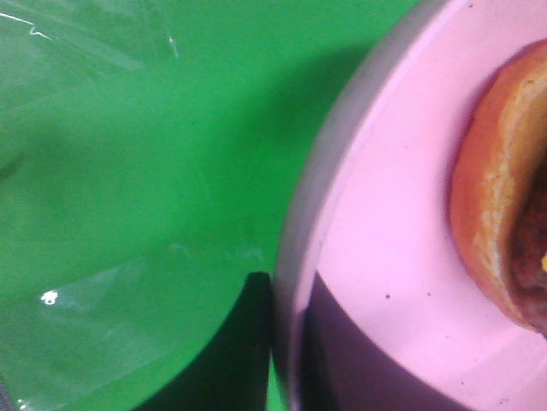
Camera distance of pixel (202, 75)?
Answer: 190 mm
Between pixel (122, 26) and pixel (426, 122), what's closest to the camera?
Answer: pixel (426, 122)
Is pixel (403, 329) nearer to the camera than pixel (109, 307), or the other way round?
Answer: pixel (403, 329)
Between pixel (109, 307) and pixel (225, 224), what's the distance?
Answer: 65 mm
